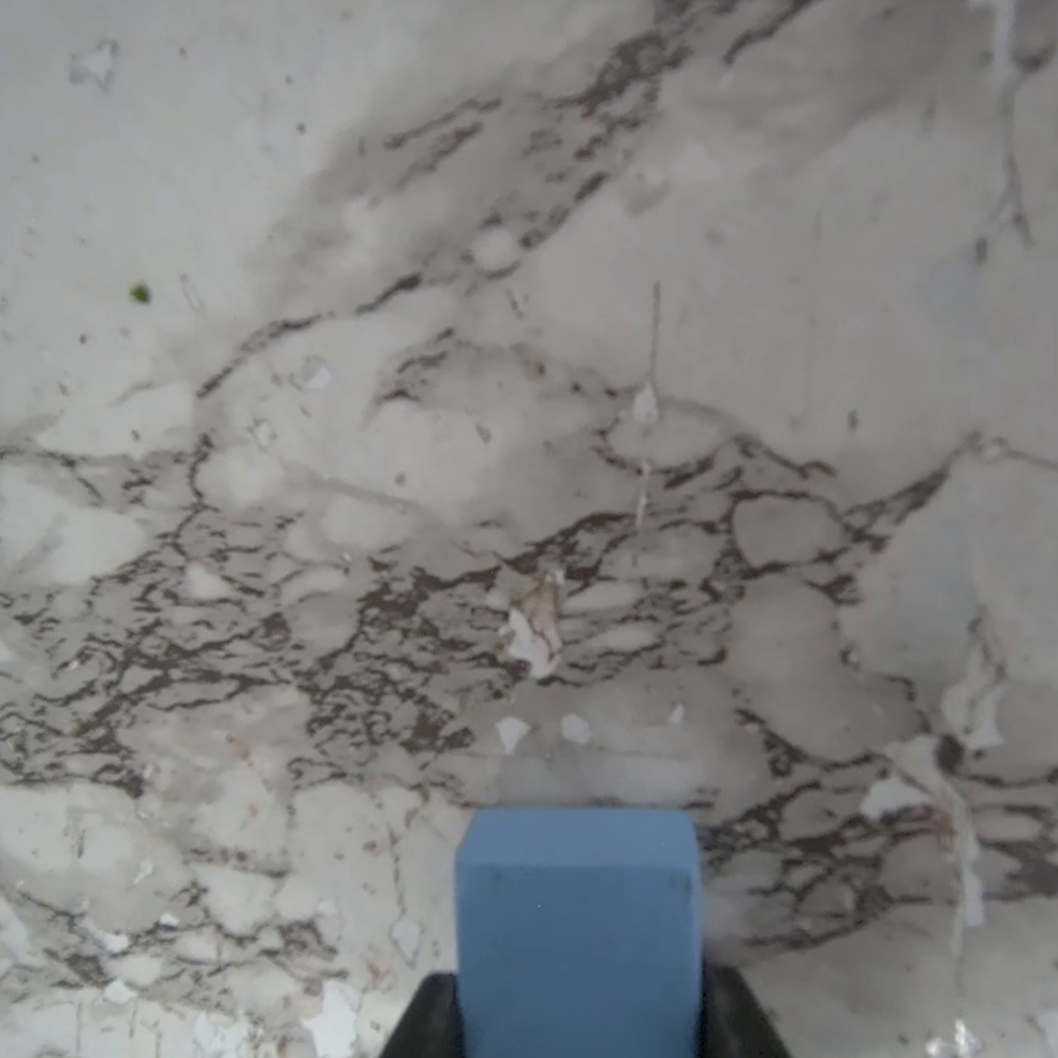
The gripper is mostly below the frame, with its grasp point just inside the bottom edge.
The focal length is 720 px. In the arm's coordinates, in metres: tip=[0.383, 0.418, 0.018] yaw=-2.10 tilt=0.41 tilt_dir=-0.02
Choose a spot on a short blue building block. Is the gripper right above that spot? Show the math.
Short blue building block: pixel (577, 915)
Spot straight below the gripper: (565, 1019)
Gap right in the picture ≈ 0.004 m
Gap up in the picture ≈ 0.020 m
Picture right, in the arm's axes = (cos(yaw), sin(yaw)) = (cos(-2.10), sin(-2.10)) = (-0.505, -0.863)
Picture up, in the arm's axes = (-sin(yaw), cos(yaw)) = (0.863, -0.505)
Move = gap right × picture right + gap up × picture up = 0.004 × (-0.505, -0.863) + 0.020 × (0.863, -0.505) = (0.015, -0.014) m
New position = tip + move = (0.383, 0.418) + (0.015, -0.014) = (0.398, 0.404) m
Distance to move = √(0.015² + (-0.014)²) = 0.021 m
Lined up (within 0.02 m)? 0.021 ≥ 0.02, so no
